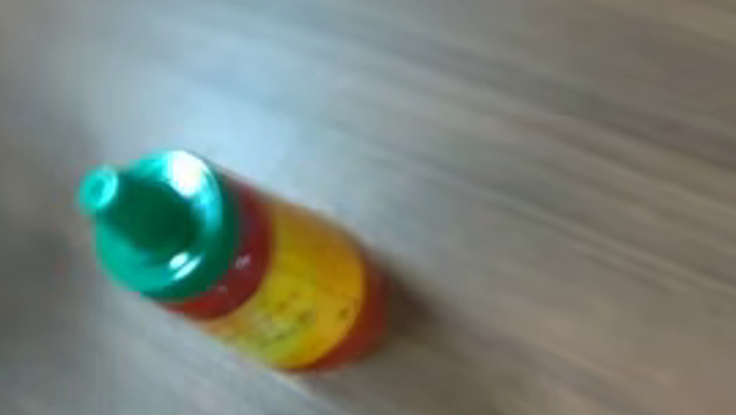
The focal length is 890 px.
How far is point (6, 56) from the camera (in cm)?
48.5
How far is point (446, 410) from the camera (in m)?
0.34
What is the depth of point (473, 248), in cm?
36.5
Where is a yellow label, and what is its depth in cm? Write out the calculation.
Position in the image: (295, 320)
Endpoints: (261, 360), (326, 221)
Size in pixels = sqrt((326 - 261)^2 + (360 - 221)^2) = 153 px
Physical size: about 5.2 cm
Distance from the camera = focal length * physical size / size in pixels = 890 * 5.2 / 153 = 30.2 cm
